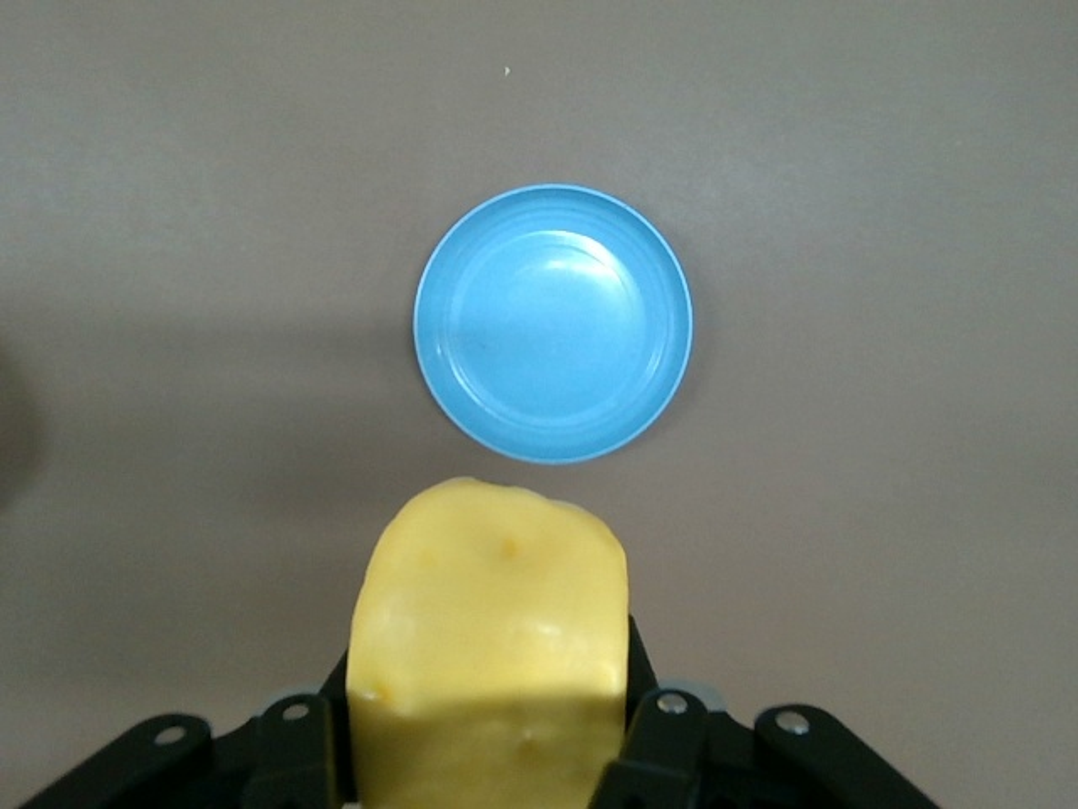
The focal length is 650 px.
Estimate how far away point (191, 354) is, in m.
0.50
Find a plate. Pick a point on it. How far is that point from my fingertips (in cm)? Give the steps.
Where the fingertips would meet: at (499, 644), depth ≈ 16.4 cm
Plate: at (551, 324), depth ≈ 47.7 cm
Ahead = object depth − fingertip depth = 47.7 − 16.4 = 31.3 cm
Right of the fingertips ≈ 1.7 cm
Down from the fingertips ≈ -12.0 cm
Total distance = √(ahead² + right² + down²) = √(31.3² + 1.7² + (-12.0)²) = 33.6 cm
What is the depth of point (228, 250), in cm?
48.1
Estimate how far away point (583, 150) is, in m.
0.46
